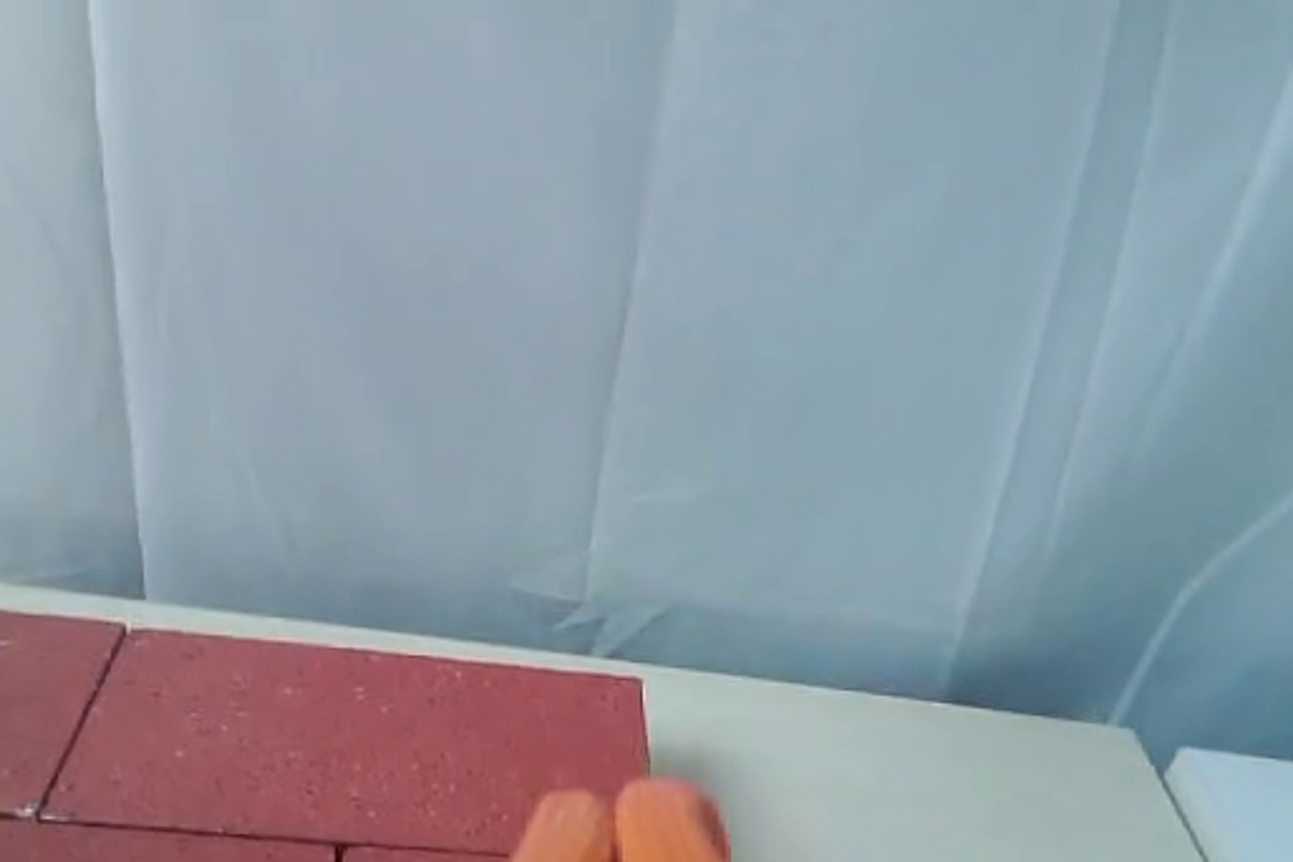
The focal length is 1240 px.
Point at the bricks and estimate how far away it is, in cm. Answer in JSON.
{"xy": [356, 732], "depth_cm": 54.0}
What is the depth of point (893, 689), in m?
0.733
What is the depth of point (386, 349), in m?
0.619
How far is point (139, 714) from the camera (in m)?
0.525
